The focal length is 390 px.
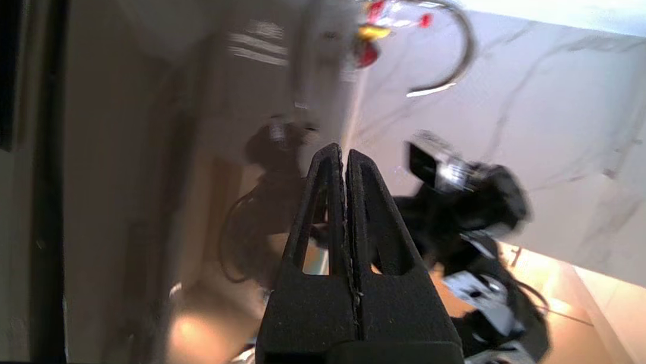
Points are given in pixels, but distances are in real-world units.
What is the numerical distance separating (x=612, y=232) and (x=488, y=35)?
0.448m

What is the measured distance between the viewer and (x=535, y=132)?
76.8cm

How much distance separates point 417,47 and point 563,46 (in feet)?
0.844

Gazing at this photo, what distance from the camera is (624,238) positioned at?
2.501 feet

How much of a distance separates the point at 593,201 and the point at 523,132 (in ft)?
0.618

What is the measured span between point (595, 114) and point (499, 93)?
0.169 metres

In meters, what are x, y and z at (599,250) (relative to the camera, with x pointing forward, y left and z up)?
(0.786, -0.543, -0.134)

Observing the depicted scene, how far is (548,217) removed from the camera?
0.801m

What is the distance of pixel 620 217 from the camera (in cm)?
75.8

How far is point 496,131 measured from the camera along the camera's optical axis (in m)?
0.782

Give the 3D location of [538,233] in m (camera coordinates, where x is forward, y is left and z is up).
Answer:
(0.813, -0.440, -0.105)

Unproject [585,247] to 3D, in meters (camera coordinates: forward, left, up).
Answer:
(0.794, -0.521, -0.129)

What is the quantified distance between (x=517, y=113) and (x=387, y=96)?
0.251 m

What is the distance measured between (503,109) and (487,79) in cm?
6.6

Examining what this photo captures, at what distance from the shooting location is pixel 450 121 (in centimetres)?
79.5

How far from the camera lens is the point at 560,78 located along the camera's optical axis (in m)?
0.734

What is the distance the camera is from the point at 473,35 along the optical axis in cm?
74.4

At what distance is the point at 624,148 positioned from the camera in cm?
72.2
